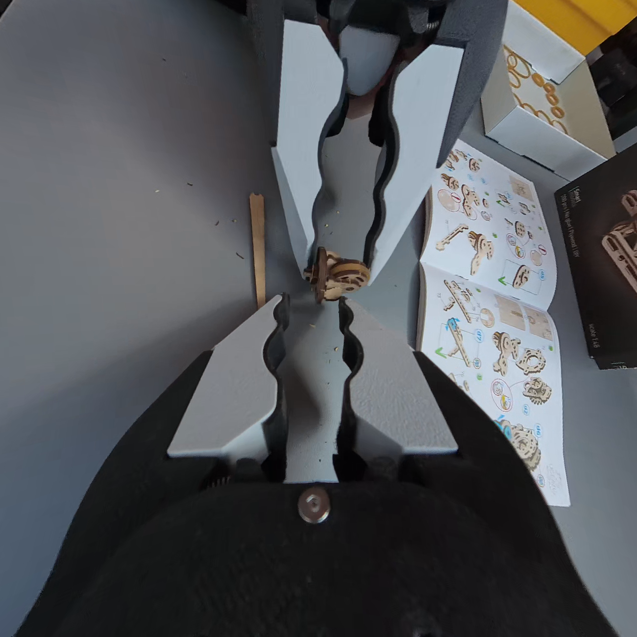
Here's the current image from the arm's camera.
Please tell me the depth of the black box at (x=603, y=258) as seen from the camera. About 10.0 inches.
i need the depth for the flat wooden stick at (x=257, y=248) About 6.2 inches.
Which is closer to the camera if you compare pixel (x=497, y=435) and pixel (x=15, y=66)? Pixel (x=497, y=435).
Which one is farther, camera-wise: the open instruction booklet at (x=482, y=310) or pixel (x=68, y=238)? The open instruction booklet at (x=482, y=310).
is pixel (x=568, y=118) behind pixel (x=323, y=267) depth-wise Yes.
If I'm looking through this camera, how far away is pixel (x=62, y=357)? About 4.5 inches.
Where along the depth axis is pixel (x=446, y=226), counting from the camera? About 8.2 inches.
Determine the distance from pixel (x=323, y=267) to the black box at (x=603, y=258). About 11.6 inches.
